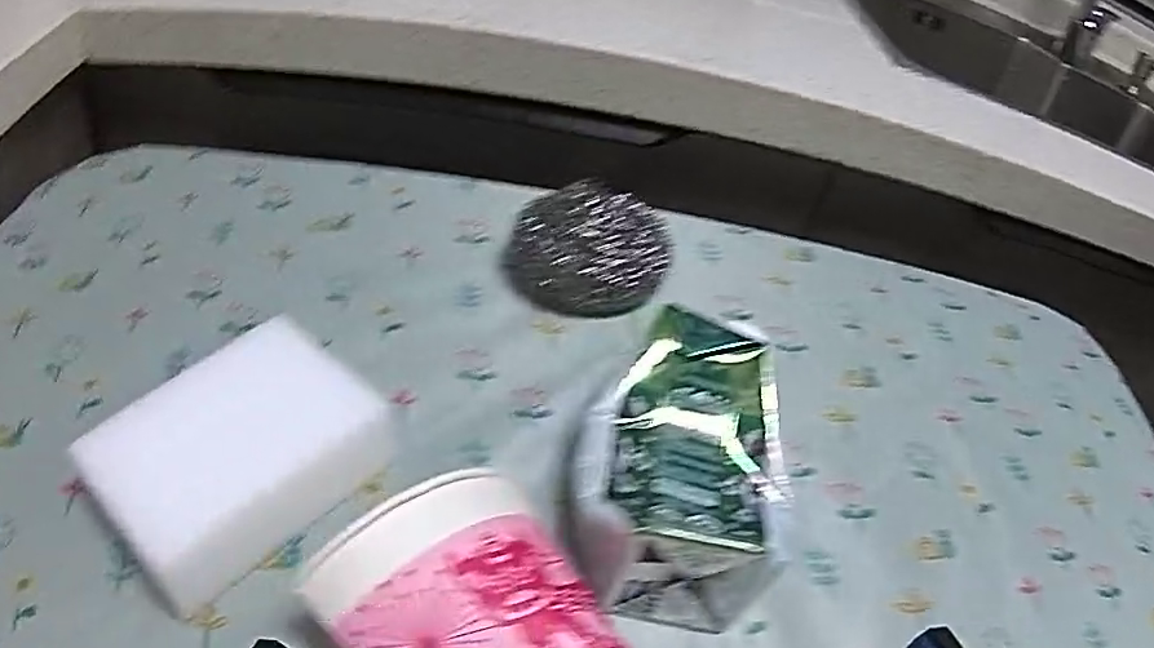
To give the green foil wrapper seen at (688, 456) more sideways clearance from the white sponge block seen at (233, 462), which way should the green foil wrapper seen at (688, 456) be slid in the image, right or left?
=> right
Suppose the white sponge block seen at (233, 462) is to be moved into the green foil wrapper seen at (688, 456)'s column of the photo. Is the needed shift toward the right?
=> yes
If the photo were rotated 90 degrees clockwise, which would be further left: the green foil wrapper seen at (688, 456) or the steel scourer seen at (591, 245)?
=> the green foil wrapper
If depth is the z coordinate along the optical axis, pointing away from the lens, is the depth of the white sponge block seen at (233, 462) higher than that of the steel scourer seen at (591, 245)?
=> no
